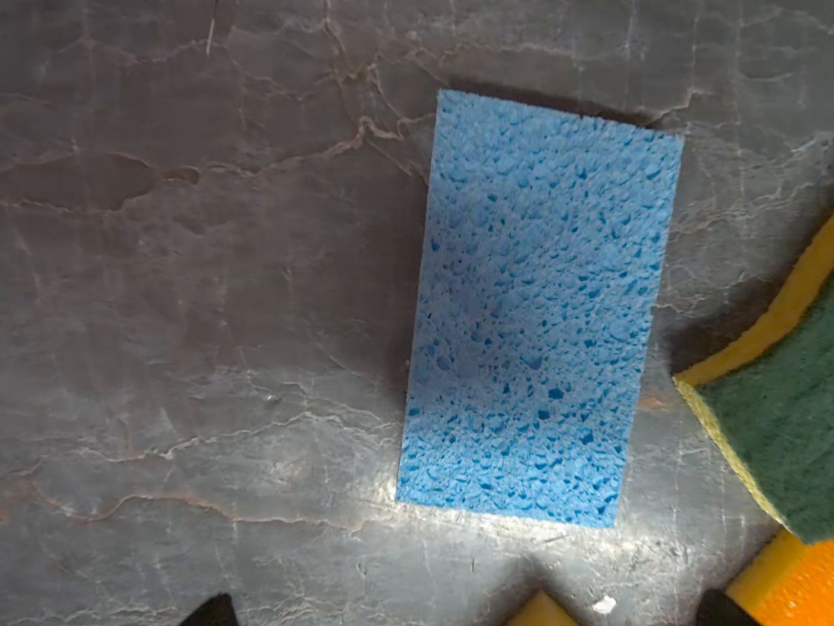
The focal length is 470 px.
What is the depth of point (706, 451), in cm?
17.1
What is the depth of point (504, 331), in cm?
14.6
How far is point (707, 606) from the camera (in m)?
0.09
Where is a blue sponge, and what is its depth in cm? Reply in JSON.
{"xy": [540, 309], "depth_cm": 14.6}
